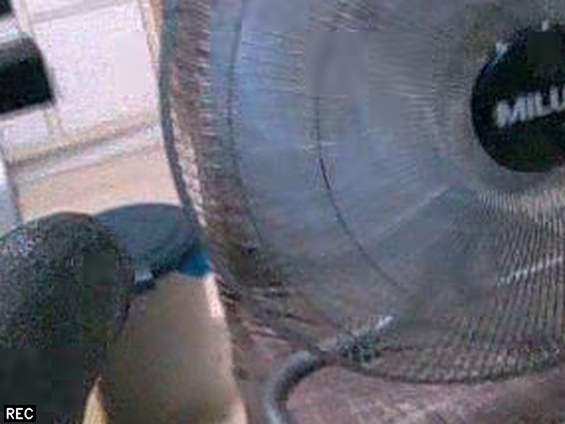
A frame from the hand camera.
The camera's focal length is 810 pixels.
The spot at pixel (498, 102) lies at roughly 0.478 m from the camera.
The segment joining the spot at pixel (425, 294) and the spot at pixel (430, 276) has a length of 0.015 m.
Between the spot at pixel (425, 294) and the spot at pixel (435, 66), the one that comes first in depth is the spot at pixel (435, 66).
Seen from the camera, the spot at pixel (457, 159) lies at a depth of 0.492 m.
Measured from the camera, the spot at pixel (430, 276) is 0.537 m away.
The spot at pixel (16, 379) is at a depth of 0.072 m.
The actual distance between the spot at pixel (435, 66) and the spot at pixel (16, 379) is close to 0.428 m.
